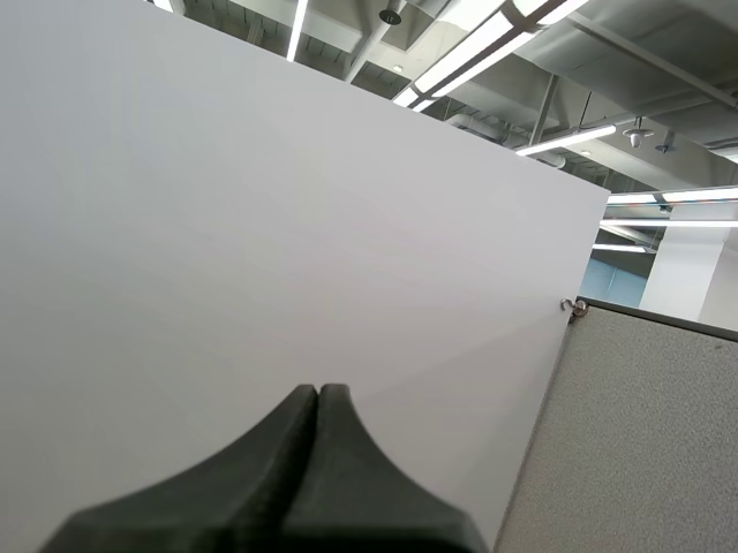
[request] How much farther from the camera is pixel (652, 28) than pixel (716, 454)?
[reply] 1.62 m
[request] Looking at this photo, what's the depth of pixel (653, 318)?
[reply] 0.48 m
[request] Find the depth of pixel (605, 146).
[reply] 3.75 m
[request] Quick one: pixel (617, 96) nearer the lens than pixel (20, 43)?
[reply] no
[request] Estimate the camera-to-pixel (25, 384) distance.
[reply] 0.43 m
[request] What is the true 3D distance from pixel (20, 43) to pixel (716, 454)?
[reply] 0.71 m
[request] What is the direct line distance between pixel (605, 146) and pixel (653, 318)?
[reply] 3.86 m
